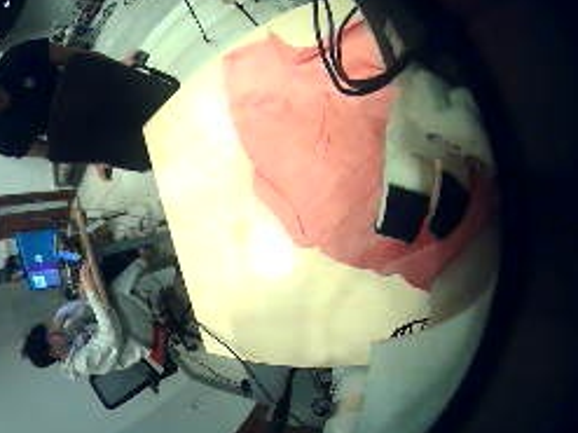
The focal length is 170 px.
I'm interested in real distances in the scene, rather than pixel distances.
The spot at pixel column 317, row 155 from the spot at pixel column 36, row 183, distance? Reply in plain English.

About 475.0 cm.

How long would a straight line from the spot at pixel column 223, row 218 to the spot at pixel column 115, row 183 be? Reply in plain English.

~226.8 cm

What's the z-distance of the spot at pixel column 108, row 338 from the camera? Reply in plain English.

Around 42.4 cm.

Which one is less deep in the scene, the spot at pixel column 223, row 218 or the spot at pixel column 127, row 258? Reply in plain English.

Going with the spot at pixel column 223, row 218.

Distance of the spot at pixel column 317, row 155 from the lens? Reply in plain English.

Somewhere near 30.6 cm.

what depth is the spot at pixel column 115, row 183 at
Reply in plain English.

I'd say 143.7 cm.

how far is the spot at pixel column 246, row 265 from the spot at pixel column 127, row 258 in real life
Reply in plain English.

approx 137.1 cm

Quick one: the spot at pixel column 246, row 265 or the spot at pixel column 36, row 183, which is farther out from the camera? Reply in plain English.

The spot at pixel column 36, row 183, it's more distant.

